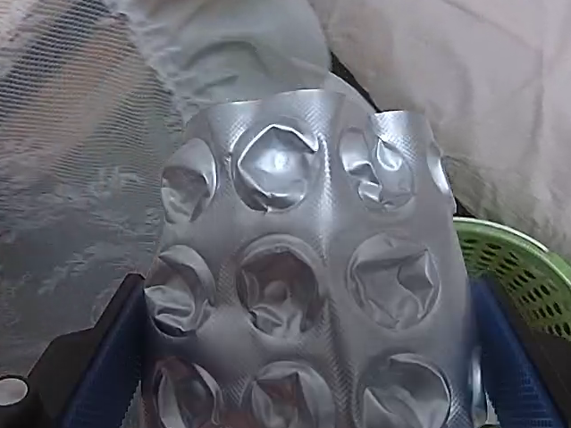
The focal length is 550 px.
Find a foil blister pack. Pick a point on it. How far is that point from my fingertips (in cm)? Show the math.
Where the fingertips would meet: at (312, 296), depth ≈ 12.9 cm
Foil blister pack: at (307, 287), depth ≈ 9.7 cm
Forward = object depth - fingertip depth = 9.7 - 12.9 = -3.2 cm
Right of the fingertips ≈ -0.1 cm
Down from the fingertips ≈ -1.1 cm
Straight-line distance = √(forward² + right² + down²) = √((-3.2)² + (-0.1)² + (-1.1)²) = 3.4 cm
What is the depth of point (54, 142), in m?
0.26
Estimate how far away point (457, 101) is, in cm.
50.8
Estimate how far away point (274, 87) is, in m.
0.31
